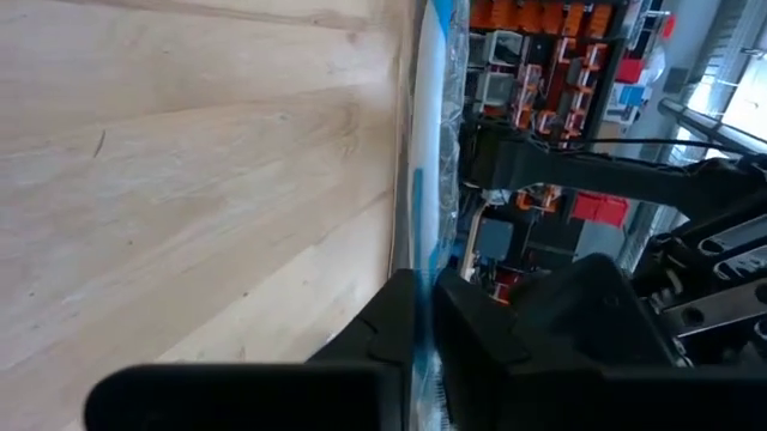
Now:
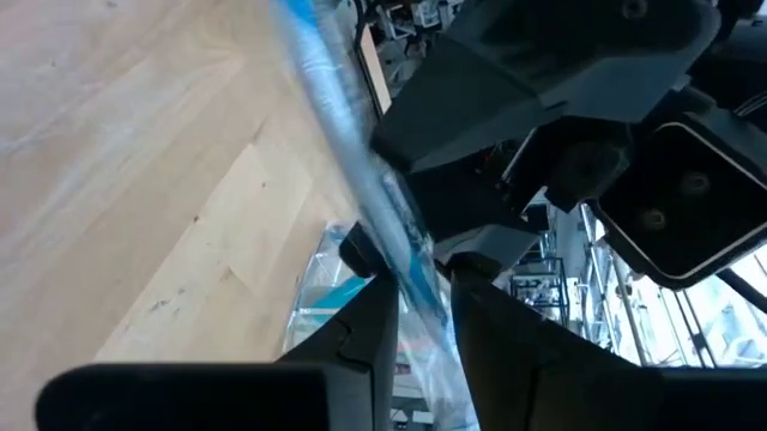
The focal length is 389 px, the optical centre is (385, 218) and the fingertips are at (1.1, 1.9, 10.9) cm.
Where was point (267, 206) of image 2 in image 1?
[298, 301]
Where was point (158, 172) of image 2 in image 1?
[242, 247]
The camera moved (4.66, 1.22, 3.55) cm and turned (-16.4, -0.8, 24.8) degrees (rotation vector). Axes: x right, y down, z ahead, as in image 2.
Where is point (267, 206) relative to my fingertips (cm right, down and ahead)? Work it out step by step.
Same point in image 1: (298, 301)
Lens distortion: small
Corrected for the turn = (298, 301) rotated by (16.4, 0.8, -24.8) degrees = (324, 218)
Parallax in x = 324 - 267 = 57 px
Pixels from centre = 324 - 385 = -61 px
Depth = (focal length * move right - pixels from centre * move ahead) / parallax = (389 * 4.66 - (-61) * 3.55) / 57 = (1812.74 - (-216.55)) / 57 = 2029.29 / 57 = 35.6 cm
Right of the camera = (x - centre x) * depth / focal length = (267 - 385) * 35.6 / 389 = -10.8 cm
Down from the camera = (y - centre y) * depth / focal length = (206 - 218) * 35.6 / 389 = -1.1 cm
From the fingertips = (right, down, depth) - fingertips = (-10.8, -1.1, 35.6) - (1.1, 1.9, 10.9) = (-11.9, -3.0, 24.7) cm
Between the fingers? no
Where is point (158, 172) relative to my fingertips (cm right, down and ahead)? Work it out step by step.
Same point in image 1: (242, 247)
Lens distortion: small
Corrected for the turn = (242, 247) rotated by (16.4, 0.8, -24.8) degrees = (250, 195)
Parallax in x = 250 - 158 = 92 px
Pixels from centre = 250 - 385 = -135 px
Depth = (focal length * move right - pixels from centre * move ahead) / parallax = (389 * 4.66 - (-135) * 3.55) / 92 = (1812.74 - (-479.25)) / 92 = 2291.99 / 92 = 24.9 cm
Right of the camera = (x - centre x) * depth / focal length = (158 - 385) * 24.9 / 389 = -14.5 cm
Down from the camera = (y - centre y) * depth / focal length = (172 - 218) * 24.9 / 389 = -2.9 cm
From the fingertips = (right, down, depth) - fingertips = (-14.5, -2.9, 24.9) - (1.1, 1.9, 10.9) = (-15.6, -4.8, 14.0) cm
Between the fingers? no
